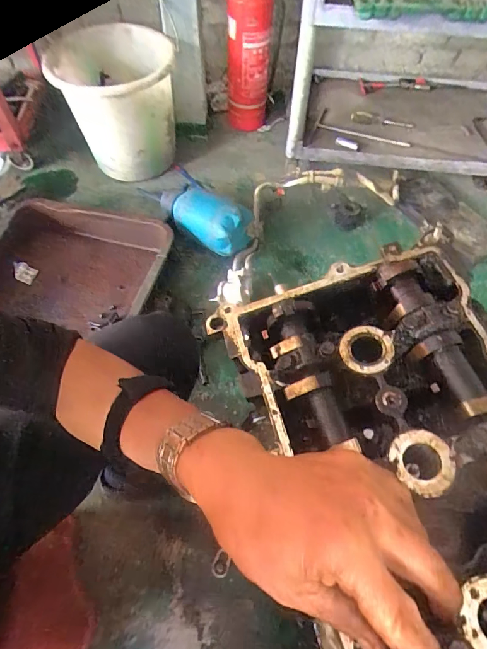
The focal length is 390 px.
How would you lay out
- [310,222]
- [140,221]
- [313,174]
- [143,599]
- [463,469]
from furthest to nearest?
[310,222], [313,174], [140,221], [143,599], [463,469]

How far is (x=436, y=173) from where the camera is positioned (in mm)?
1081

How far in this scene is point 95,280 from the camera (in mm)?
1012

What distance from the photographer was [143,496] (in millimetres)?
716

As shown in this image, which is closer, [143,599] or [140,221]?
[143,599]

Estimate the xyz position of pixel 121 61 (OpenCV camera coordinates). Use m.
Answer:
(-0.326, -0.703, 1.032)

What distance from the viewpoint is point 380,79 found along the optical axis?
1.230m

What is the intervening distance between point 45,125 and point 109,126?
0.373 metres

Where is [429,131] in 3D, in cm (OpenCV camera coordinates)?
(51.9, -53.8, 107.6)

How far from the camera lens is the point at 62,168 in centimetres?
114.8

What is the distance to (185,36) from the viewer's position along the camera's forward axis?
928mm

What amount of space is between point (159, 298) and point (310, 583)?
2.934 ft

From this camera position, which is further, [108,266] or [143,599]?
[108,266]

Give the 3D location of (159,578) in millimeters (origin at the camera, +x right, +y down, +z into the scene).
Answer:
(-144, 434, 661)

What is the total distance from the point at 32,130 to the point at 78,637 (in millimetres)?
1305

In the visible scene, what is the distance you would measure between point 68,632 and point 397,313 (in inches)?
27.46

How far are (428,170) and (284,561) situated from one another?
1.145 metres

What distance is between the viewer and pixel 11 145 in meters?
1.059

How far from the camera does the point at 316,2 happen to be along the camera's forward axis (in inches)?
32.18

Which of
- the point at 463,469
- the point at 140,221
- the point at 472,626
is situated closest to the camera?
the point at 472,626

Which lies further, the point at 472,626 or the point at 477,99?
the point at 477,99

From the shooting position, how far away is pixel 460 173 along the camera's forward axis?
108.6 cm

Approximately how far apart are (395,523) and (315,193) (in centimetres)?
102.4
